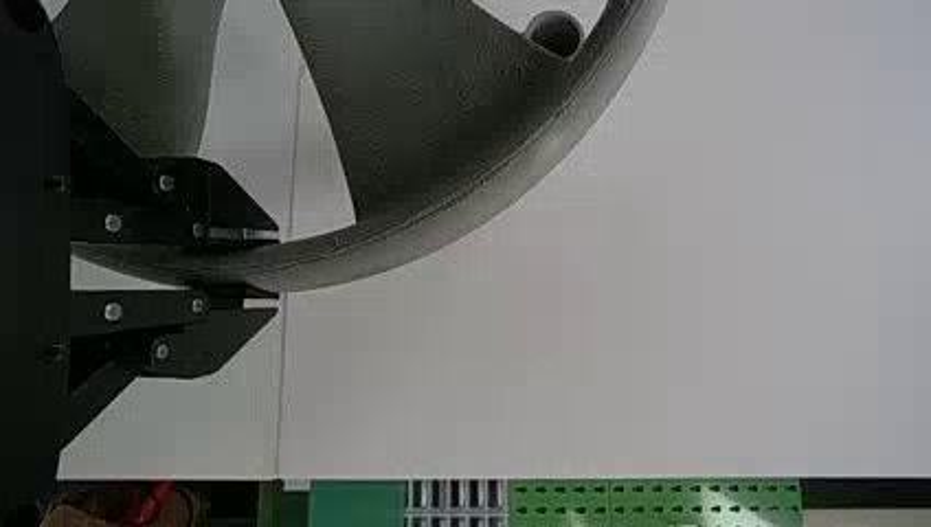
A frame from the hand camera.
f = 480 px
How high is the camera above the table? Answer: 15.1 in.
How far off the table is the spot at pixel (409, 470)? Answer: 0.0 in.
